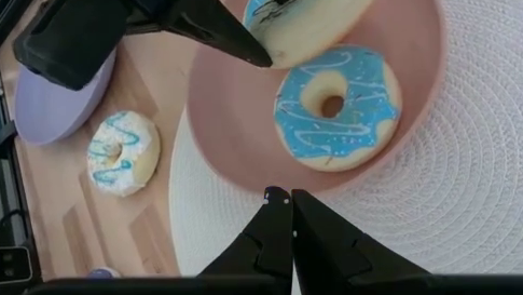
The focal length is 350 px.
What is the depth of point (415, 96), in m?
0.208
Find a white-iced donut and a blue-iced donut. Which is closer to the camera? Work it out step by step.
White-iced donut: pixel (122, 152), depth ≈ 32.0 cm
Blue-iced donut: pixel (334, 107), depth ≈ 23.3 cm
Comparison: 23.3 < 32.0
Closer: blue-iced donut
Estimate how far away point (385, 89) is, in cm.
20.2
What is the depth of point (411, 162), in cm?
21.5
